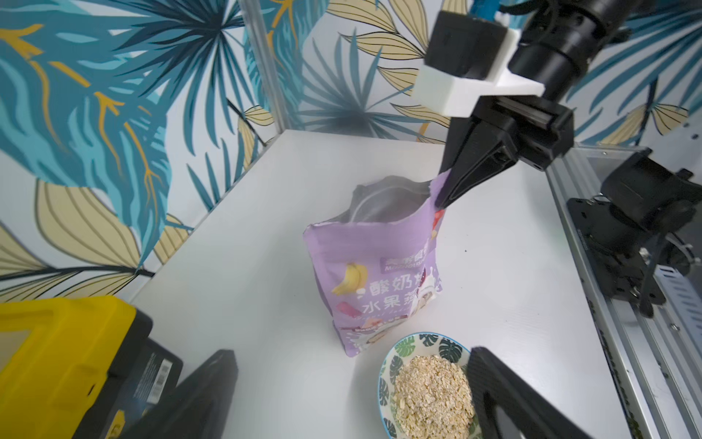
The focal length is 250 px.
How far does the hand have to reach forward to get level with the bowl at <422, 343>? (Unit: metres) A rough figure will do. 0.14 m
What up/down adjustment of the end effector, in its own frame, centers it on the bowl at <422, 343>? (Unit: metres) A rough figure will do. down: 0.18 m
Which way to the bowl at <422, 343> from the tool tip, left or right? right
